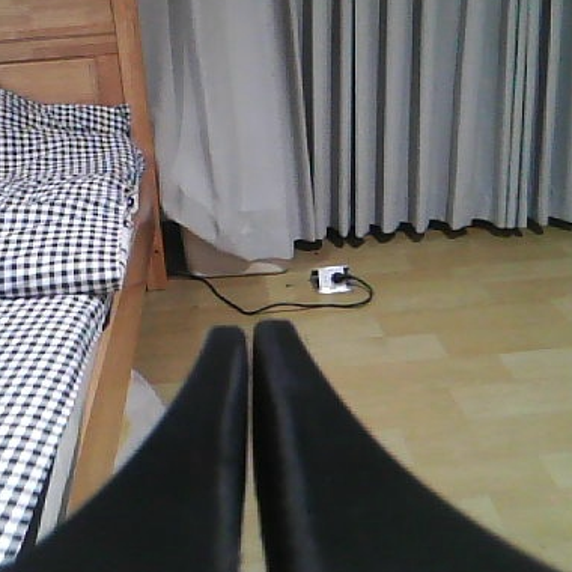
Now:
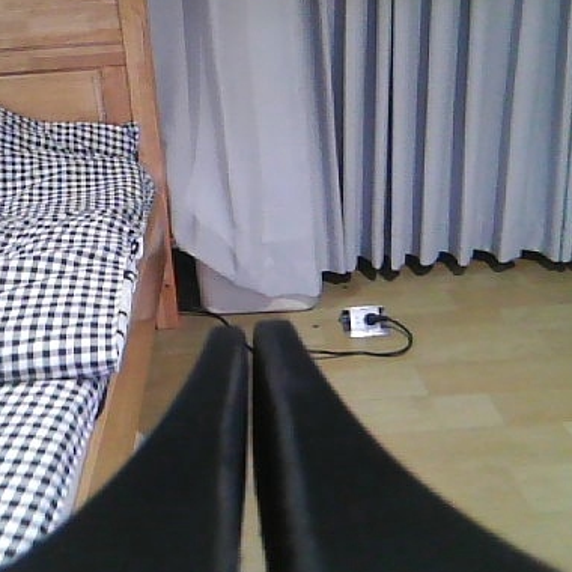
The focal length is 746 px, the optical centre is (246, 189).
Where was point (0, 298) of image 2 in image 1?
[25, 233]
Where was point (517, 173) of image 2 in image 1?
[466, 149]
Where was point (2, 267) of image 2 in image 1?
[24, 210]
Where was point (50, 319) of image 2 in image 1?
[66, 248]
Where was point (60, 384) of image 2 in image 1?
[76, 297]
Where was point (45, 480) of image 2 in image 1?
[69, 357]
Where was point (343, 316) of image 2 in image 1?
[313, 276]
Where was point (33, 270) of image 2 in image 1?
[50, 213]
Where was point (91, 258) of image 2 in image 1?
[96, 205]
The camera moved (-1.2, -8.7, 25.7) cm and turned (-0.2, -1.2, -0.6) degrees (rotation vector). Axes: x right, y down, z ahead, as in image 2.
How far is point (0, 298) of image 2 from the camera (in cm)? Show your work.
Same point in image 1: (25, 233)
Lens distortion: small
Corrected for the turn = (25, 233) rotated by (0.2, 1.2, 0.6) degrees = (42, 228)
Parallax in y = 228 - 298 = -70 px
Pixels from centre = 228 - 189 = 39 px
Depth = (focal length * move down - pixels from centre * move ahead) / parallax = (746 * (-8.7) - 39 * 25.7) / (-70) = (-6490.2 - 1002.3) / (-70) = -7492.5 / (-70) = 107.0 cm
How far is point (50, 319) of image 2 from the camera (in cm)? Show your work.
Same point in image 1: (66, 248)
Lens distortion: small
Corrected for the turn = (66, 248) rotated by (0.2, 1.2, 0.6) degrees = (82, 243)
Parallax in y = 243 - 319 = -76 px
Pixels from centre = 243 - 189 = 54 px
Depth = (focal length * move down - pixels from centre * move ahead) / parallax = (746 * (-8.7) - 54 * 25.7) / (-76) = (-6490.2 - 1387.8) / (-76) = -7878 / (-76) = 103.7 cm
